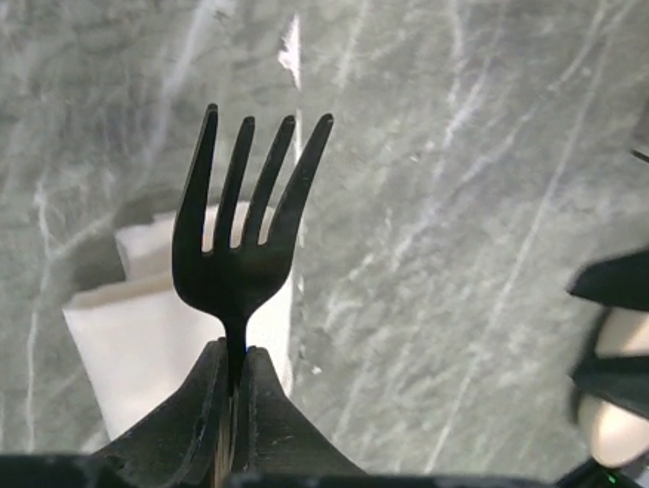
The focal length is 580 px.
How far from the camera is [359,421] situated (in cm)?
35.1

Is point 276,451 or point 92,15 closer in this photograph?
point 276,451

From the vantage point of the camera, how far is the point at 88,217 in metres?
0.208

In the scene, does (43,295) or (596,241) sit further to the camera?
(596,241)

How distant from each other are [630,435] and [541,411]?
0.342ft

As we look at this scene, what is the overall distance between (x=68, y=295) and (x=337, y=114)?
136mm

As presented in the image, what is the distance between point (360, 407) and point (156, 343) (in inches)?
6.56

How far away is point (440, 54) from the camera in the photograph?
0.284 m

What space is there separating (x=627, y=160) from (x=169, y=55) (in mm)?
337

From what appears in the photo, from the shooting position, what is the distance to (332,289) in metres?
0.297

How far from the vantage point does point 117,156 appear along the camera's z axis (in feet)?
0.682

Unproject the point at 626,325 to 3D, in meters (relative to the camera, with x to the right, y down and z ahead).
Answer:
(0.230, 0.064, 0.465)

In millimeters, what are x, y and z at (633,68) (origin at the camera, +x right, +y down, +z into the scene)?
(188, -106, 383)

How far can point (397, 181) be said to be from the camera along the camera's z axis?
0.297 m

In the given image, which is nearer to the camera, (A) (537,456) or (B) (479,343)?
(B) (479,343)

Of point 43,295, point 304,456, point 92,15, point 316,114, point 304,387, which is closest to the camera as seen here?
point 304,456

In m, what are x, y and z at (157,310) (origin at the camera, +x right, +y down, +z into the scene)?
(-0.061, 0.024, 0.205)

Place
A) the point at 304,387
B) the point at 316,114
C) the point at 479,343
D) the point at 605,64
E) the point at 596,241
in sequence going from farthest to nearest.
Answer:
the point at 596,241 > the point at 479,343 > the point at 605,64 > the point at 304,387 > the point at 316,114

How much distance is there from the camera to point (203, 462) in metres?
0.072

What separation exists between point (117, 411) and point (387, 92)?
18.2cm

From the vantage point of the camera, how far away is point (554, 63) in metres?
0.337

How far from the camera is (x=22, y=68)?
18.0 cm

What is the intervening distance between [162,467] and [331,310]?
235mm
